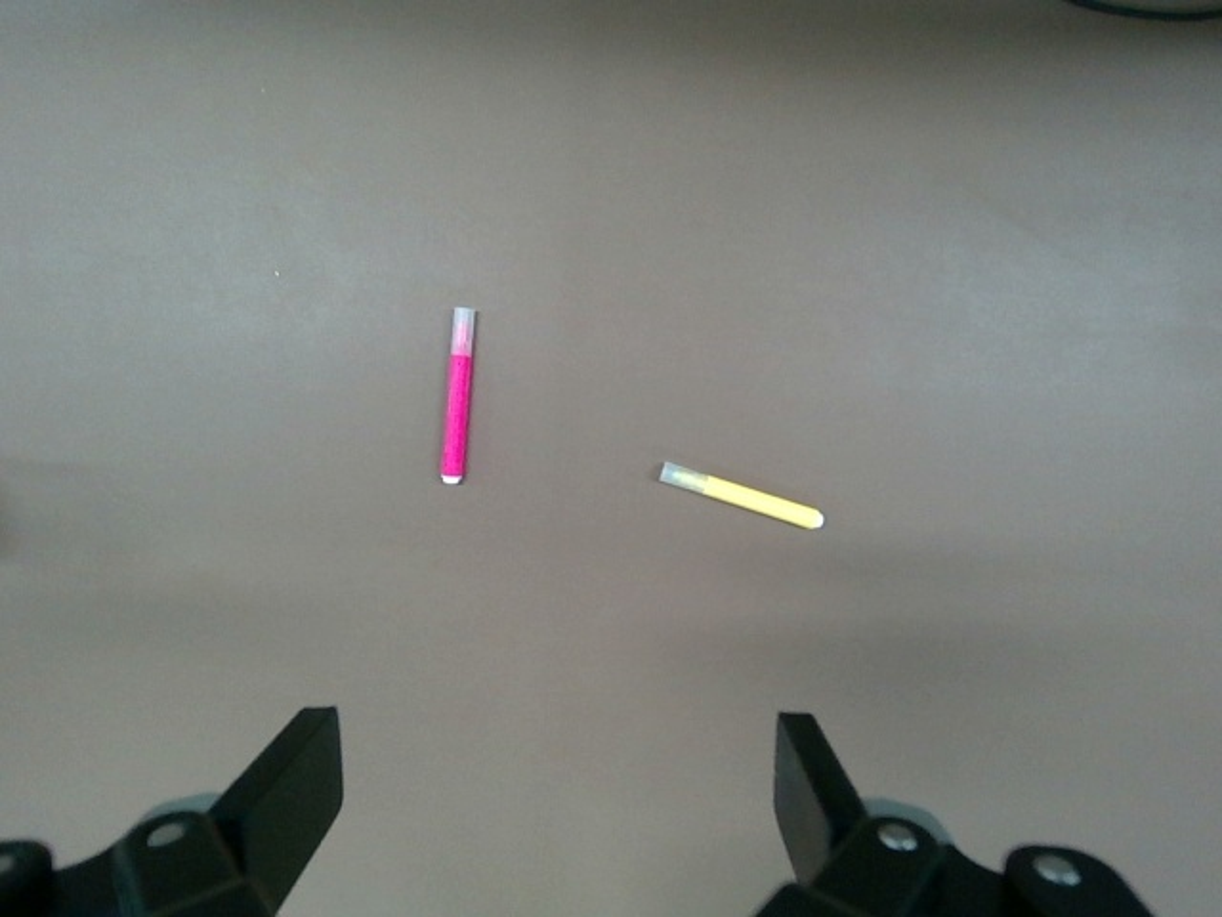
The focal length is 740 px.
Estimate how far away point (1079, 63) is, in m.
0.55
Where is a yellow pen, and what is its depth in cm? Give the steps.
Position in the image: (741, 497)
Edges: (658, 469), (824, 523)
Size in pixels = √((824 − 658)² + (523 − 469)²) = 175 px
Real size ≈ 13.7 cm
Depth = focal length × real size ÷ size in pixels = 740 × 13.7 ÷ 175 = 57.9 cm
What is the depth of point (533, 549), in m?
0.58
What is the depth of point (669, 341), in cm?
56.7
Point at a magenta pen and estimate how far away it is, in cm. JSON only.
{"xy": [459, 396], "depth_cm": 55.8}
